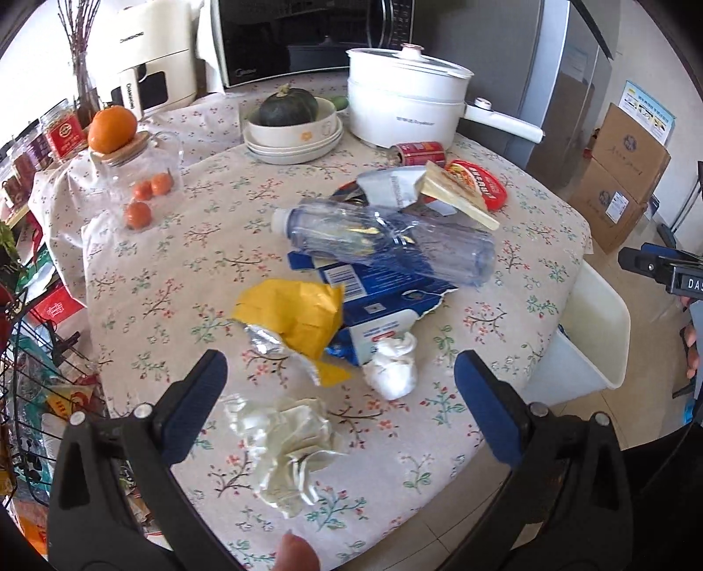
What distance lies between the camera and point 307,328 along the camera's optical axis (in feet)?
0.705

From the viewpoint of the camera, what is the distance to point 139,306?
0.249m

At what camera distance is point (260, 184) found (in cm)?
38.5

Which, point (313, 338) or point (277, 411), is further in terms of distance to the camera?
point (313, 338)

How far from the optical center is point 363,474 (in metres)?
0.168

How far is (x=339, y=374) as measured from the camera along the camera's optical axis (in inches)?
6.77

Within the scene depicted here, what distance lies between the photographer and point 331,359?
22.9 cm

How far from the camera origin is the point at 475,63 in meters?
0.489

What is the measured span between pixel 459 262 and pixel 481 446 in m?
0.177

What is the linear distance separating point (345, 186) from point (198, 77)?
0.514m

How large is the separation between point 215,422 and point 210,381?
0.458ft

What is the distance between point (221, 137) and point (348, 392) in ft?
1.766

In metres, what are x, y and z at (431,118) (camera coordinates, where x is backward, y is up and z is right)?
(-0.375, 0.263, 0.152)

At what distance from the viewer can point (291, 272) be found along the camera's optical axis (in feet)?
0.937

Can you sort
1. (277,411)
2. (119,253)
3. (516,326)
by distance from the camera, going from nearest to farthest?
(277,411), (516,326), (119,253)

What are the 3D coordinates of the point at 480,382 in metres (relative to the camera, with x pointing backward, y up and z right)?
(-0.083, -0.038, 0.051)

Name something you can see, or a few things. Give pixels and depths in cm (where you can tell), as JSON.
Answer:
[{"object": "crushed clear bottle", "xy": [386, 242]}, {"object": "torn blue carton", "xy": [382, 298], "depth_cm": 26.2}, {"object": "wire rack", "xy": [26, 373]}, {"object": "floral tablecloth", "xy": [185, 281], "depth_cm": 27.3}, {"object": "squash", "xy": [290, 118], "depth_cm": 36.3}, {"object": "yellow wrapper", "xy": [298, 316], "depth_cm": 22.0}]

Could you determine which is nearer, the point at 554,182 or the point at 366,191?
the point at 366,191
